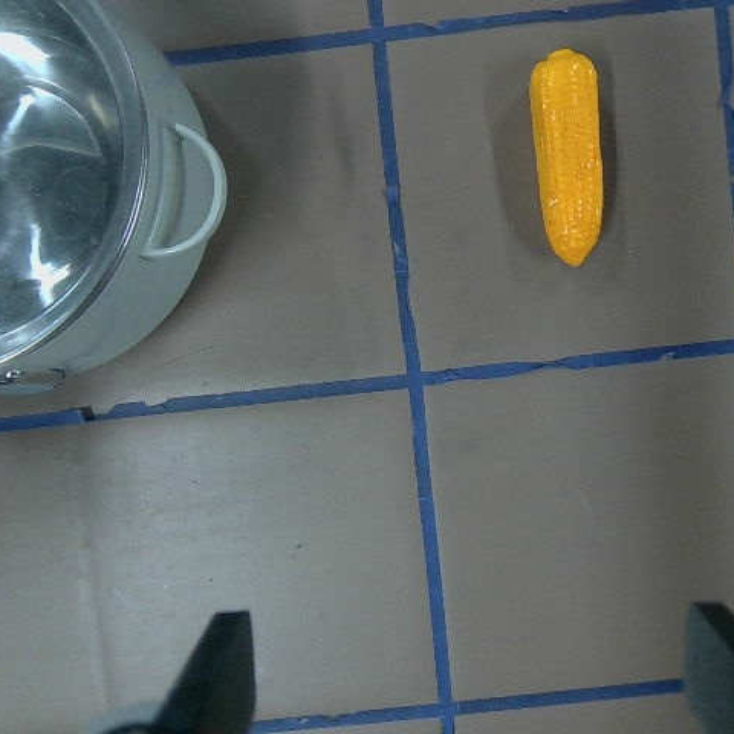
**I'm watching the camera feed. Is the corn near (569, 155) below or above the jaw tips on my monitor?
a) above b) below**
a

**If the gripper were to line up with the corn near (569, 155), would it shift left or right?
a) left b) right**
b

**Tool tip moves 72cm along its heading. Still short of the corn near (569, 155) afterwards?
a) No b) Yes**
a

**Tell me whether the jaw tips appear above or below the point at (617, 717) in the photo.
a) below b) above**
b

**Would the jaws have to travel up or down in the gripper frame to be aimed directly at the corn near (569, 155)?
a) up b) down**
a

